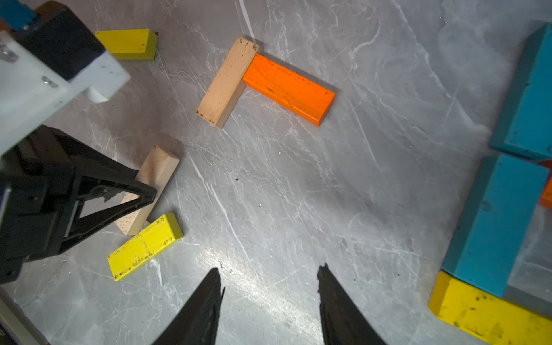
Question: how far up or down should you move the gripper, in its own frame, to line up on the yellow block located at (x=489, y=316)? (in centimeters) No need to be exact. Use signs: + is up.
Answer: -6

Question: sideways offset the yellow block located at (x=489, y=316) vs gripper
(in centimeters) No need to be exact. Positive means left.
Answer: -15

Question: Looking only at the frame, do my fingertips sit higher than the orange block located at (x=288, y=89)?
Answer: nope

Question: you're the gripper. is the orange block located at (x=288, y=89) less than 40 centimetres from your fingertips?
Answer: yep

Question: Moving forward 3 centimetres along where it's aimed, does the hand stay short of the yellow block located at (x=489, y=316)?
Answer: nope

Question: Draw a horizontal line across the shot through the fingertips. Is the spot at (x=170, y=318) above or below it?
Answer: below

